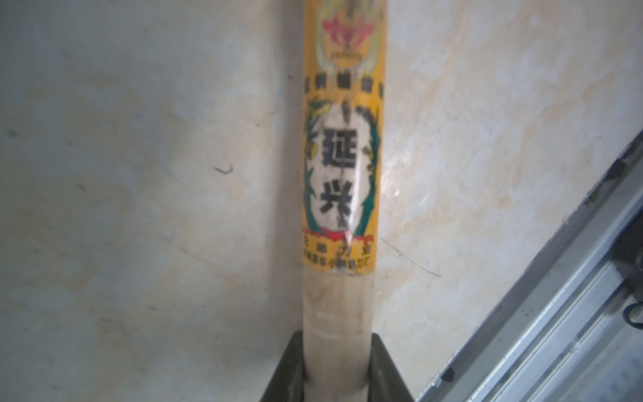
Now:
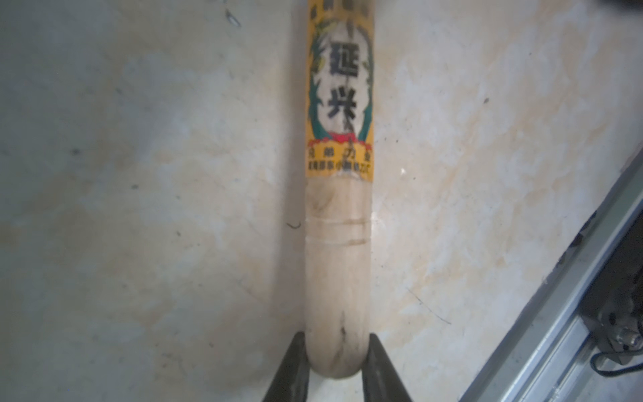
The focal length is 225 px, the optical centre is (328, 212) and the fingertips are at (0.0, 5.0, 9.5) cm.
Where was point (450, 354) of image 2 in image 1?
[441, 309]
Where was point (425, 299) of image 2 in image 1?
[405, 250]
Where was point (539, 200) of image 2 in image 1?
[561, 116]
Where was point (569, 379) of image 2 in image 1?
[593, 331]
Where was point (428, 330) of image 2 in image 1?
[412, 284]
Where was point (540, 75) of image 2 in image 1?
out of view
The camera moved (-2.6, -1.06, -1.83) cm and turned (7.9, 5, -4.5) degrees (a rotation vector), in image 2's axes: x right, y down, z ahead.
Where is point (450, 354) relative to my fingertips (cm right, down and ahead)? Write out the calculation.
Match in image 1: (441, 309)
Lens distortion: small
Corrected for the turn = (441, 309) rotated by (-7.9, -5, 4.5) degrees = (415, 352)
Shift in x = 415 - 450 = -35 px
Pixels from centre = 415 - 328 = 87 px
Depth = (focal length * move right - pixels from centre * move ahead) / shift = (225 * (-2.6) - 87 * (-1.83)) / (-35) = (-585 - (-159.21)) / (-35) = -425.79 / (-35) = 12.2 cm
Right of the camera ≈ 6.6 cm
Down from the camera ≈ 7.2 cm
From the fingertips = (right, down, depth) - fingertips = (6.6, 7.2, 12.2) - (0.0, 5.0, 9.5) = (6.6, 2.2, 2.7) cm
Is that point where the fingertips would close? no
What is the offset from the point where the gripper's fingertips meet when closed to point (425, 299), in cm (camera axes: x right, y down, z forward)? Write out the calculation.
Match in image 1: (405, 250)
Lens distortion: small
Corrected for the turn = (405, 250) rotated by (-7.9, -5, 4.5) degrees = (381, 287)
Shift in x = 381 - 425 = -44 px
Pixels from centre = 381 - 328 = 53 px
Depth = (focal length * move right - pixels from centre * move ahead) / shift = (225 * (-2.6) - 53 * (-1.83)) / (-44) = (-585 - (-96.99)) / (-44) = -488.01 / (-44) = 11.1 cm
Right of the camera ≈ 4.7 cm
Down from the camera ≈ 4.0 cm
From the fingertips = (right, down, depth) - fingertips = (4.7, 4.0, 11.1) - (0.0, 5.0, 9.5) = (4.7, -1.0, 1.6) cm
Is that point where the fingertips would close? no
